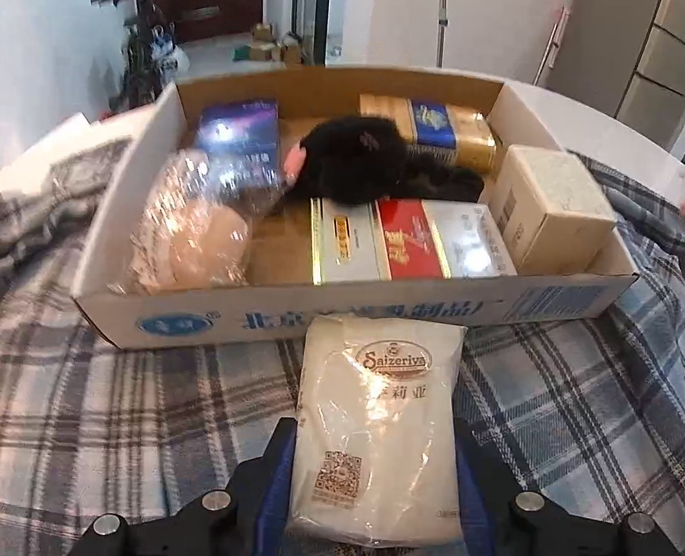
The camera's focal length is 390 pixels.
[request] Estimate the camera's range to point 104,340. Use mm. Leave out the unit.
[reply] 148
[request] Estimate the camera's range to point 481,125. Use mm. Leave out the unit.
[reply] 231
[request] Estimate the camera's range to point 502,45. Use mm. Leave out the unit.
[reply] 1337
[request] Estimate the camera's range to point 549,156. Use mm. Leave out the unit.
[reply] 165
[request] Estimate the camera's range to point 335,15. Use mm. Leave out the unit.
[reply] 2090
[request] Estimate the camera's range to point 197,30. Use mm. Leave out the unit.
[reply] 2994
